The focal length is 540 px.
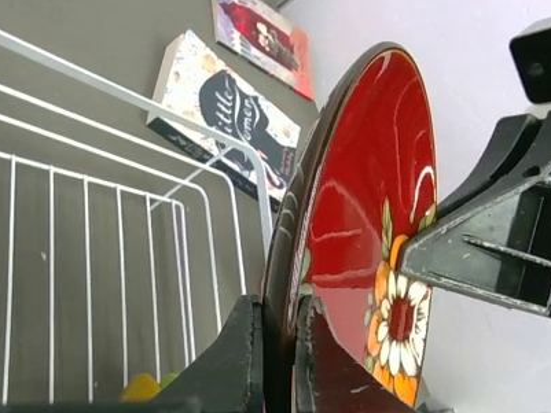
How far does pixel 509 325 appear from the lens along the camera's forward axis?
0.74 meters

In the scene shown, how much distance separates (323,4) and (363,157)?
0.76 metres

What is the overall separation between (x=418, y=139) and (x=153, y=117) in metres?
0.39

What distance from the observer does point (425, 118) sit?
0.695 ft

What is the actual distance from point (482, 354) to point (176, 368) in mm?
501

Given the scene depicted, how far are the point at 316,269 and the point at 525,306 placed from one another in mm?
130

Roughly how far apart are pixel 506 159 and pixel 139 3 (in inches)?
19.33

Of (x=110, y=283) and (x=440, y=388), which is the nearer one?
(x=110, y=283)

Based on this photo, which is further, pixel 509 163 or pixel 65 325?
pixel 65 325

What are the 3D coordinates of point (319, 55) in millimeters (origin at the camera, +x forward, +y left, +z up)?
(886, -72, 244)

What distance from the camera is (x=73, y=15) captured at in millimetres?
539

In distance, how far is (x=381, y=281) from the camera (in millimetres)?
216

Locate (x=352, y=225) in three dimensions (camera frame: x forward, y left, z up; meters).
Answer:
(0.189, -0.027, -0.007)

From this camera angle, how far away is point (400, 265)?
8.91 inches

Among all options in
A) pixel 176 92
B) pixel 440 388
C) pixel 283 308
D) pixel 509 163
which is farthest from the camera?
pixel 440 388

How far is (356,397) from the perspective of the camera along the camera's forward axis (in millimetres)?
79

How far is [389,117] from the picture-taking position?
19.2 centimetres

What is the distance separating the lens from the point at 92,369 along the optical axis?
399 millimetres

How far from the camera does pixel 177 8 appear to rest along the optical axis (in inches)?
26.63

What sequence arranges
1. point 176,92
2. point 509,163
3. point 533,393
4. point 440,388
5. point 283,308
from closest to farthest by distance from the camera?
point 283,308 → point 509,163 → point 176,92 → point 533,393 → point 440,388

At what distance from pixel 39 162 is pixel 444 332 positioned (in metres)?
0.61

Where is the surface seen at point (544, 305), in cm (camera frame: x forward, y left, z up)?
(24.5, -12.6, -4.6)
